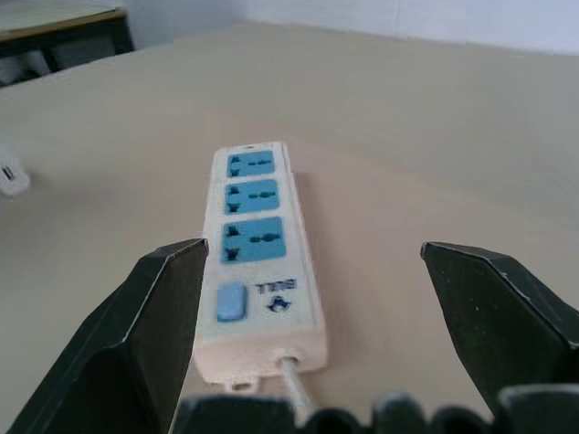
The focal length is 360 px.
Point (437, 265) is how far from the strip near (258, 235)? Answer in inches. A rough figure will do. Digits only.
5

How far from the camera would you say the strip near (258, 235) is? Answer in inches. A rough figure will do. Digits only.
8

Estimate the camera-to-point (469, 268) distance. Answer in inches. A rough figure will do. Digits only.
3

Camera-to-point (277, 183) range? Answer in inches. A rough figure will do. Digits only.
9

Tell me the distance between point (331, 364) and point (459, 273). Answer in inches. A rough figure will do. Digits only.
4

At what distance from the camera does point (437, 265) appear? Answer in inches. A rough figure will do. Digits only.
4

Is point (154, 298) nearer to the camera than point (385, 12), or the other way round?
point (154, 298)

